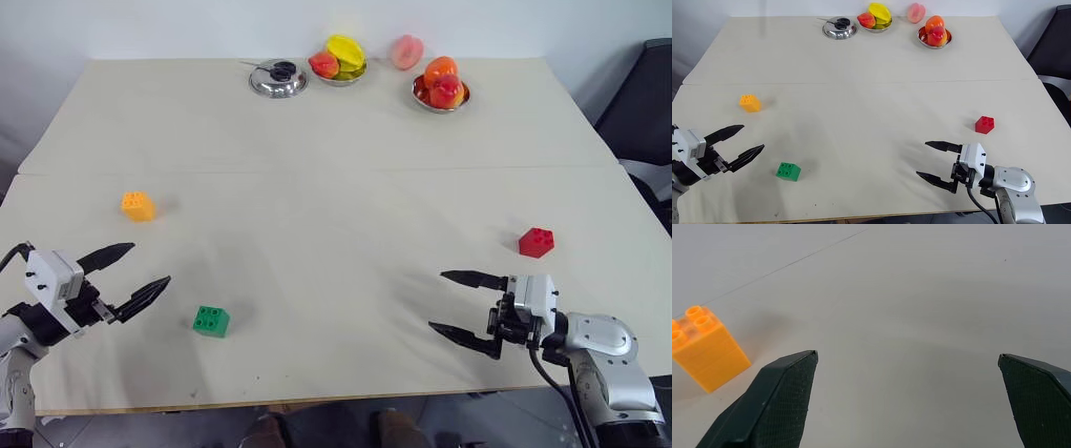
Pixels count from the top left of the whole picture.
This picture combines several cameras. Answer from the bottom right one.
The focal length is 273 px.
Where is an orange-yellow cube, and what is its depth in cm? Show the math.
Position in the image: (706, 348)
Edges: (680, 319), (727, 381)
Apparent size = sqrt((727 - 680)^2 + (381 - 319)^2) = 78 px
True size: about 5.0 cm
Depth = focal length * true size / apparent size = 273 * 5.0 / 78 = 17.5 cm
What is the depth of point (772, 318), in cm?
23.6
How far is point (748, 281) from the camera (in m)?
0.291
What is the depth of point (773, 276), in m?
0.291
